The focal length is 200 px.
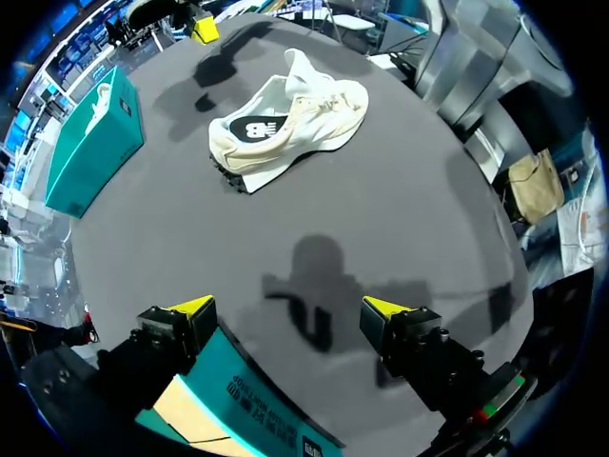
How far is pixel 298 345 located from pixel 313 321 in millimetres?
43

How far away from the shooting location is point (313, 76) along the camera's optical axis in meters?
0.19

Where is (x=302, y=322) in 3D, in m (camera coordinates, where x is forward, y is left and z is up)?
(0.261, -0.005, -0.132)

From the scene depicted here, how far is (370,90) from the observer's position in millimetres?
349

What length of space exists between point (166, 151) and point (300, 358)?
44.4 cm

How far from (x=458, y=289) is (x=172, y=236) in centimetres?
50.2

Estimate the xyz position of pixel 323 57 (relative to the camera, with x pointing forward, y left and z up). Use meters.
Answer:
(0.381, -0.064, 0.443)

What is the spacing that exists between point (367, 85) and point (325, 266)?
40.4 centimetres

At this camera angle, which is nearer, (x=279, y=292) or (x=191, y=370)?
(x=191, y=370)

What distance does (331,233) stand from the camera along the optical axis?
0.29m

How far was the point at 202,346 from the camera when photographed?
0.259ft

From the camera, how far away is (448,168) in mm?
307

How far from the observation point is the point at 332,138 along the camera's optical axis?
29.0 centimetres

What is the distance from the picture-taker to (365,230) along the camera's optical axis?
0.940 feet

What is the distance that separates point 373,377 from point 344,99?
1.455 ft

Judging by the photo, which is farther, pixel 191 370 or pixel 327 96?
pixel 327 96

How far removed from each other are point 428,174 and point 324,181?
200mm

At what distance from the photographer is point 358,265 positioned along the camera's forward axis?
27.7 centimetres

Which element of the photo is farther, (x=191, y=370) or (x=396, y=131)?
(x=396, y=131)

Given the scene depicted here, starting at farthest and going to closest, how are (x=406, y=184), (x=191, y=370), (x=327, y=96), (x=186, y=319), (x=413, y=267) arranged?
(x=406, y=184) → (x=413, y=267) → (x=327, y=96) → (x=191, y=370) → (x=186, y=319)

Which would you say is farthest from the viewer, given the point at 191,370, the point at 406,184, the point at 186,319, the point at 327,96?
the point at 406,184

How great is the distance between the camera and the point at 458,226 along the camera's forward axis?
0.932 feet

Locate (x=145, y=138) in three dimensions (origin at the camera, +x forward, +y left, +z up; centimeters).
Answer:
(33.7, 36.1, 21.1)
